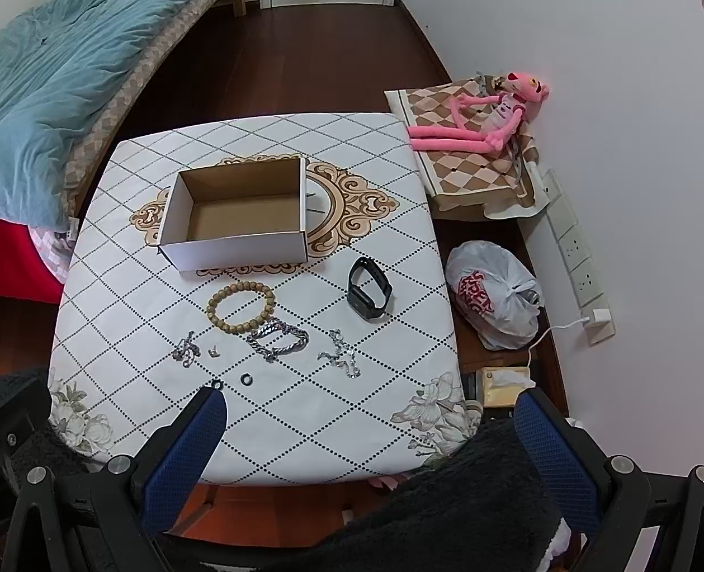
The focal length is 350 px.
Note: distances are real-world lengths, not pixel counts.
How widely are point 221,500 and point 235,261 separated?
0.616 m

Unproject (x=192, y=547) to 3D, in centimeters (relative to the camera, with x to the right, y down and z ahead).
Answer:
(-21.2, 33.4, 31.4)

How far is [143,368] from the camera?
1.205 ft

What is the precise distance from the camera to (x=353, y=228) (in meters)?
0.465

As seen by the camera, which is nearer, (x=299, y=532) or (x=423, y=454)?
(x=423, y=454)

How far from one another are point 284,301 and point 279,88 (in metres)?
1.276

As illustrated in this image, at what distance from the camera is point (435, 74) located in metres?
1.416

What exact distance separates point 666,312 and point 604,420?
0.973 ft

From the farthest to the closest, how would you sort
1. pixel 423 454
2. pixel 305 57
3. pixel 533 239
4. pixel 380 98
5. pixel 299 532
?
pixel 305 57, pixel 380 98, pixel 533 239, pixel 299 532, pixel 423 454

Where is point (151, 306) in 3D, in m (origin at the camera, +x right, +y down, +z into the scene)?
(-0.268, 0.026, 0.403)

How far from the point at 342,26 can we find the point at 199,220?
6.197ft

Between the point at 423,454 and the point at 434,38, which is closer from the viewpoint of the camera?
the point at 423,454

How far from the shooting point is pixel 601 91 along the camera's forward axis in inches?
19.46

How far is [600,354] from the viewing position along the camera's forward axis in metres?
0.606

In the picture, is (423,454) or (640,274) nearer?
(423,454)

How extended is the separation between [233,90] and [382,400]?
147.8cm

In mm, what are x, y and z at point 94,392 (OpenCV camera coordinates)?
(-344, 137, 346)

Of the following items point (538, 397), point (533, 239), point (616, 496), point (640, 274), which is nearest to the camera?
point (616, 496)

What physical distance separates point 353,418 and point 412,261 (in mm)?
213

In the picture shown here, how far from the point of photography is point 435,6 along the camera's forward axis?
4.116 feet

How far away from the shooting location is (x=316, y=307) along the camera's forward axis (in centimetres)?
41.4

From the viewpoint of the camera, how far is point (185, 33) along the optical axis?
0.914 m

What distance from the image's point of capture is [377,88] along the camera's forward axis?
1.333 meters
